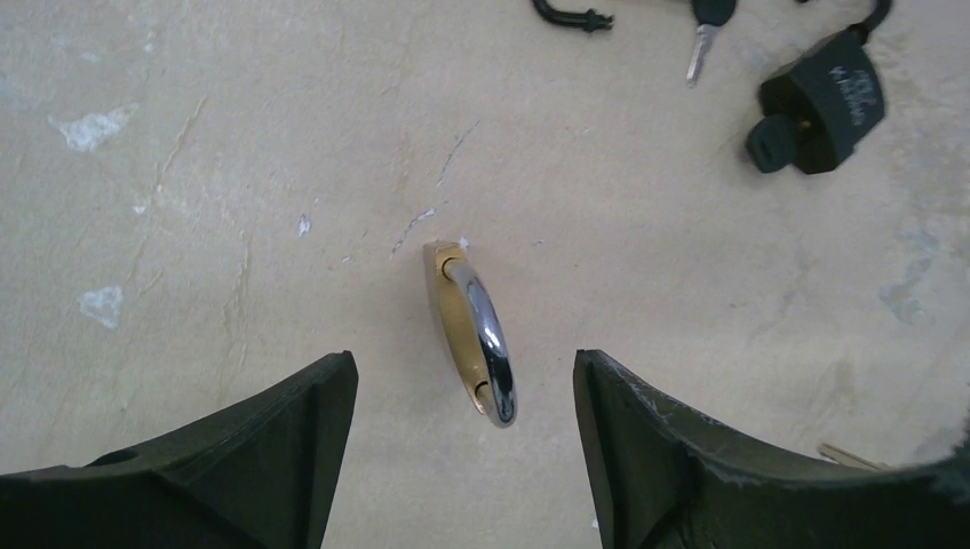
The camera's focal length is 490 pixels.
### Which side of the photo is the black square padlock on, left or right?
right

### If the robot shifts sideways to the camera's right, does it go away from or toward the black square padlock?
toward

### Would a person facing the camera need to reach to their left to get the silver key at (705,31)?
yes

